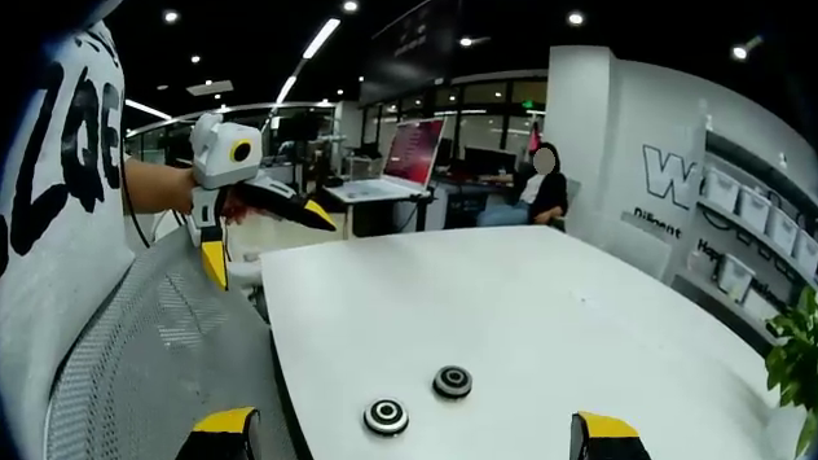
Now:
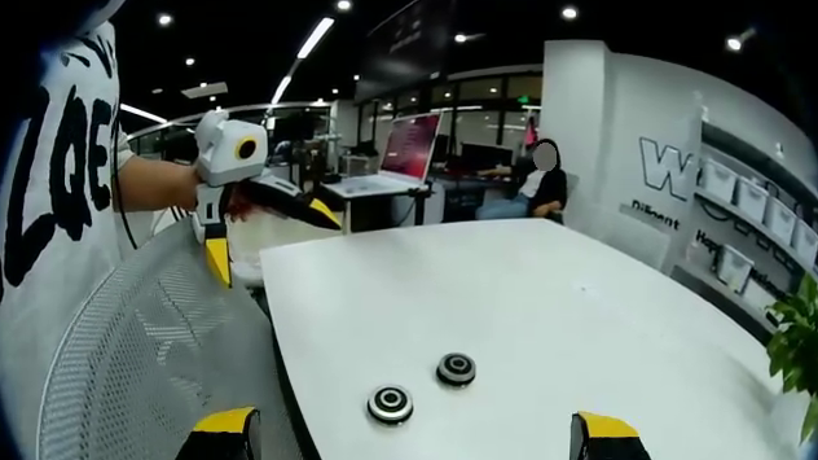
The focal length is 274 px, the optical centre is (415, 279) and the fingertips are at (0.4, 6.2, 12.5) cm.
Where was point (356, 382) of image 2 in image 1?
[354, 392]
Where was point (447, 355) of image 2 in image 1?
[443, 368]
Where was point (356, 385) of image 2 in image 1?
[354, 395]
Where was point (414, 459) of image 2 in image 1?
out of view
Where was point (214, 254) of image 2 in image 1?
[210, 257]
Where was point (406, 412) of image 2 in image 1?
[402, 424]
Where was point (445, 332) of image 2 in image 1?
[442, 340]
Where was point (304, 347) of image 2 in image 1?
[303, 352]
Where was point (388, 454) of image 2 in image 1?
out of view
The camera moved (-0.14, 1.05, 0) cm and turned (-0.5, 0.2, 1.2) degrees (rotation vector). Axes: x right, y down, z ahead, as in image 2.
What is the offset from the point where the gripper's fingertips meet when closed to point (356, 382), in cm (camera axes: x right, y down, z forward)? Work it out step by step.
In image 1: (354, 392)
Lens distortion: small
Without the rotation = (354, 392) rotated by (0.5, -0.2, -1.2) degrees = (356, 391)
Disparity in y = 391 - 382 = 9 px, too small to triangulate
Depth by eye ≈ 27.8 cm
Right of the camera ≈ -6.4 cm
Down from the camera ≈ 11.2 cm
Offset = (right, down, depth) - fingertips = (-6.4, 11.2, 27.8) - (0.4, 6.2, 12.5) = (-6.8, 5.0, 15.3) cm
If I closed now, would that point be between the fingertips? no
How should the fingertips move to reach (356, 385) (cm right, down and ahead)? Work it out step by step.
In image 1: (354, 395)
Lens distortion: small
Without the rotation = (354, 395) rotated by (0.5, -0.2, -1.2) degrees = (356, 394)
Disparity in y = 394 - 385 = 9 px, too small to triangulate
Depth by eye ≈ 27.4 cm
Right of the camera ≈ -6.3 cm
Down from the camera ≈ 11.4 cm
Offset = (right, down, depth) - fingertips = (-6.3, 11.4, 27.4) - (0.4, 6.2, 12.5) = (-6.7, 5.2, 14.9) cm
If I closed now, would that point be between the fingertips? no
